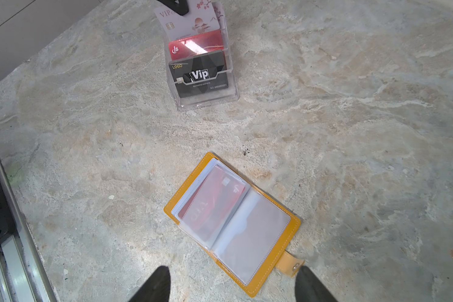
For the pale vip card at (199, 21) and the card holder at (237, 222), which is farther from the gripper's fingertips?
pale vip card
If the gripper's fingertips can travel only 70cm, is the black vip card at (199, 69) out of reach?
No
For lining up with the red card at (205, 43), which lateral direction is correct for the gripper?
left
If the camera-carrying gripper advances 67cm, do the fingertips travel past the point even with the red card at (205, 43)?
Yes
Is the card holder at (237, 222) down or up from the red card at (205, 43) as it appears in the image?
down
